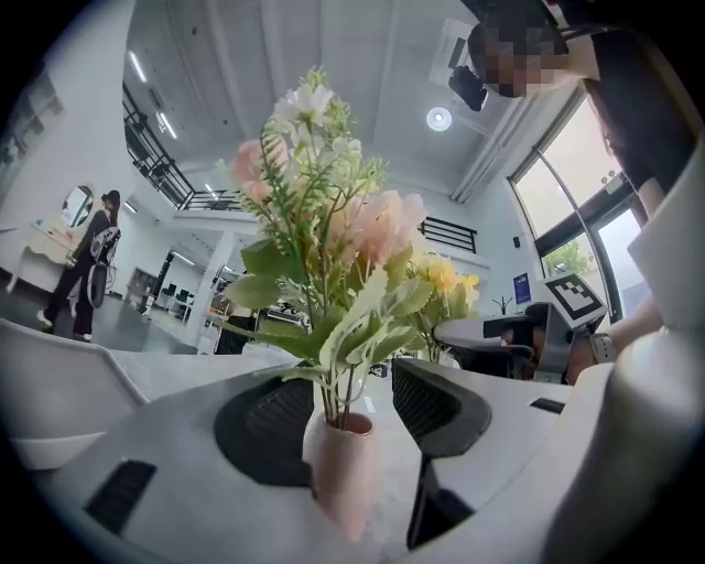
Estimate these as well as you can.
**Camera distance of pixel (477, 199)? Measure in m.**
About 3.164m

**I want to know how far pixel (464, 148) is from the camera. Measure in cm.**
About 295.7cm

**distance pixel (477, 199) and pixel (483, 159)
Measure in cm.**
About 100.0cm

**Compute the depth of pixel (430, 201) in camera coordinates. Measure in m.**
About 3.515m

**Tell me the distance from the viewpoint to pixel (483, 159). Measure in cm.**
About 239.0cm

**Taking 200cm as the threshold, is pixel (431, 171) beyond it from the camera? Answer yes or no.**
Yes

